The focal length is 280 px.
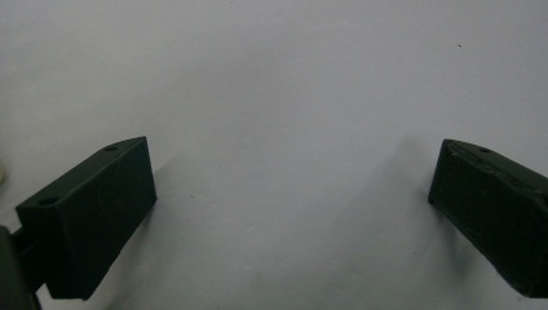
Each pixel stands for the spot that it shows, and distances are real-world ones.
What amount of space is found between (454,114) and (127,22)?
0.148m

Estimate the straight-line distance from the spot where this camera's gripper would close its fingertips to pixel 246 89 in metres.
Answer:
0.036

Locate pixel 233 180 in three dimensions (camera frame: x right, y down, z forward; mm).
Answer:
(-14, 9, 99)

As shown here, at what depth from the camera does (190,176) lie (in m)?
0.099

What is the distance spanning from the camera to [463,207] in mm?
73

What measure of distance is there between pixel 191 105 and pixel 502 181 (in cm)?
10.0

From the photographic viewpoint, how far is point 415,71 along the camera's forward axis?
12.1 centimetres

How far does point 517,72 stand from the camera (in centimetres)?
12.2

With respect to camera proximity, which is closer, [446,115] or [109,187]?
[109,187]

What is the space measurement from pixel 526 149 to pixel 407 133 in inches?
1.79

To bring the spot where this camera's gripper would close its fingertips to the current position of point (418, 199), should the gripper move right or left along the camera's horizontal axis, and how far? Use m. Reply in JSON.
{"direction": "right", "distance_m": 0.040}

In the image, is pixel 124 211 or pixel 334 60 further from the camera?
pixel 334 60

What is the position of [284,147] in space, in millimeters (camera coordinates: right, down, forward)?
(4, -3, 105)

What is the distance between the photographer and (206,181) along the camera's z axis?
0.324 ft

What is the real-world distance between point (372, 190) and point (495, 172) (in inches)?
1.55

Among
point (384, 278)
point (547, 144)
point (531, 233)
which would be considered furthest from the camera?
point (547, 144)

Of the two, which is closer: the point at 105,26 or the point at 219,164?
the point at 219,164

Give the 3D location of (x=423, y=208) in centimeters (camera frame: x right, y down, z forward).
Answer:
(5.1, 1.8, 9.6)

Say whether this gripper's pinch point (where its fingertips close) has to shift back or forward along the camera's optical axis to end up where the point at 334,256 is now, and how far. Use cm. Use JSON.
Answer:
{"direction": "back", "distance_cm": 2.2}

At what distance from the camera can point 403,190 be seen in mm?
99

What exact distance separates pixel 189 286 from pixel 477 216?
8.2cm

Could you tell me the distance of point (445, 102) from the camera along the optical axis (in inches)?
4.51

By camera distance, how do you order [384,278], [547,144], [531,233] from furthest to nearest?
1. [547,144]
2. [384,278]
3. [531,233]

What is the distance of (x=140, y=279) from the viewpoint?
0.281 feet

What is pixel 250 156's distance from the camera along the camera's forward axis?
0.103 meters

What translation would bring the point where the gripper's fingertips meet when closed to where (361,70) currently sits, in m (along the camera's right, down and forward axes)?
(0.028, -0.038, 0.009)
